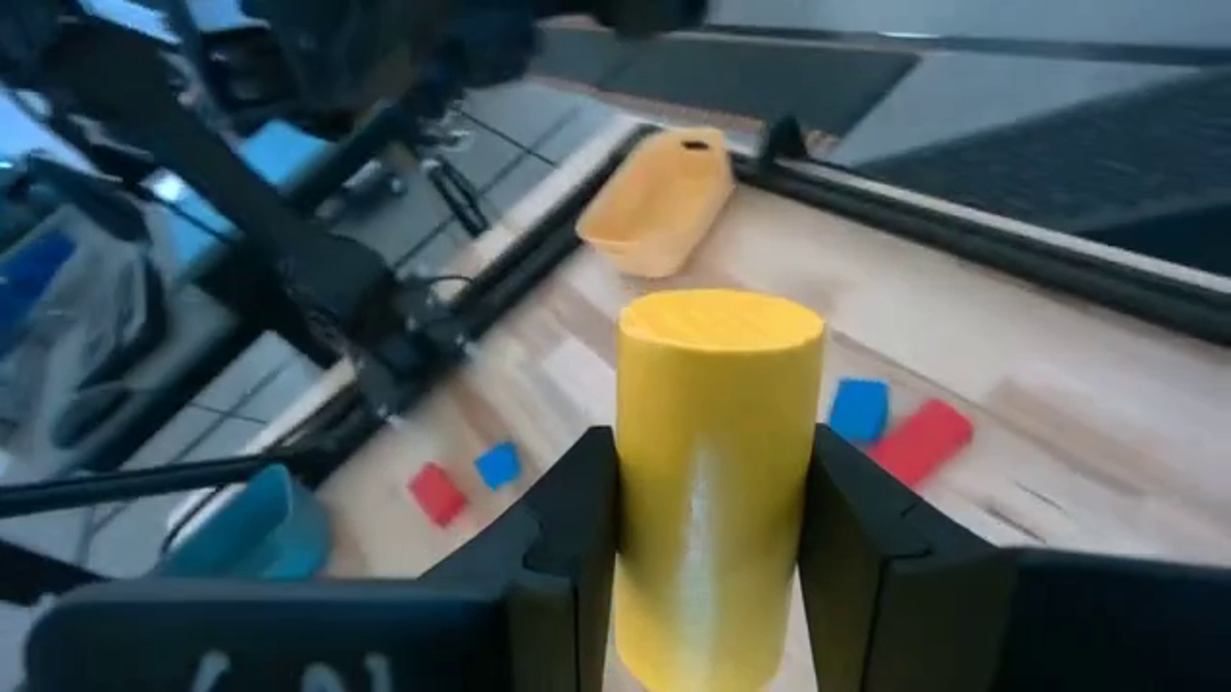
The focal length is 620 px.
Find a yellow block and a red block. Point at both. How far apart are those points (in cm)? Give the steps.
Yellow block: pixel (720, 346), depth ≈ 8.0 cm
Red block: pixel (933, 433), depth ≈ 36.4 cm
Offset in the image plane ≈ 17.6 cm
Depth offset = 36.4 - 8.0 = 28.4 cm
Straight-line distance = √(offset in the image plane² + depth offset²) = √(17.6² + 28.4²) = 33.4 cm
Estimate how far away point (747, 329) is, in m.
0.086
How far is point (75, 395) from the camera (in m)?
0.887
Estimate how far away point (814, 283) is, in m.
0.500
